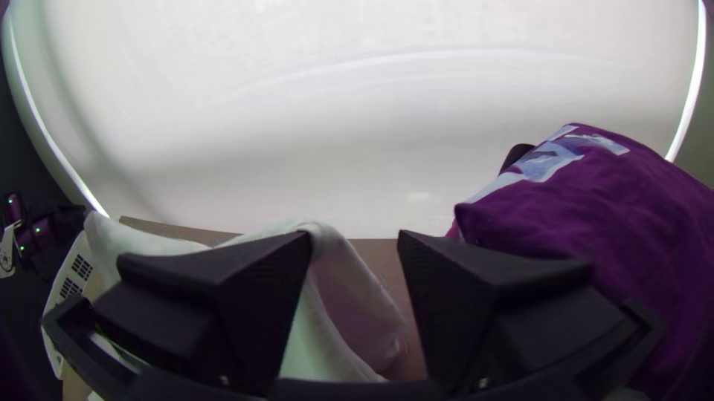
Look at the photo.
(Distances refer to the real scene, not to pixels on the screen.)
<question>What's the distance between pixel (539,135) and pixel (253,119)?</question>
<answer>396 millimetres</answer>
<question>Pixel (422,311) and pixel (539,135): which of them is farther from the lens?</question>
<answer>Pixel (539,135)</answer>
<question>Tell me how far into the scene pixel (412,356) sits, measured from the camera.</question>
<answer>201 millimetres</answer>
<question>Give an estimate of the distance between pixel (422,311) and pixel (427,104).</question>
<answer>253 millimetres</answer>
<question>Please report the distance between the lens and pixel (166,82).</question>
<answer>286 millimetres</answer>
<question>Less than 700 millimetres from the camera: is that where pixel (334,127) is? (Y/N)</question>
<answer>Y</answer>
